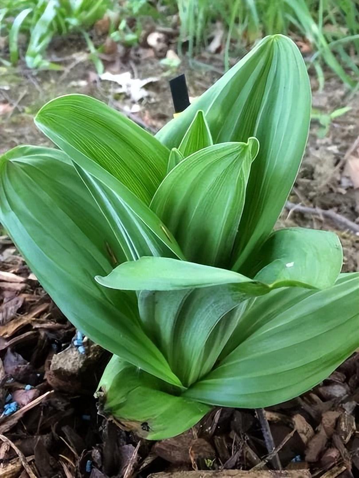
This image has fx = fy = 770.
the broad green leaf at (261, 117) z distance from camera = 57.5 centimetres
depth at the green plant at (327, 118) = 101.8 centimetres
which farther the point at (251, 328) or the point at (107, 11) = the point at (107, 11)
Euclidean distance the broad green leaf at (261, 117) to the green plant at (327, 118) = 46.7 centimetres
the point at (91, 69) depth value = 110.0 centimetres
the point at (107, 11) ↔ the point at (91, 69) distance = 13.4 centimetres
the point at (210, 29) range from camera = 116.4 centimetres
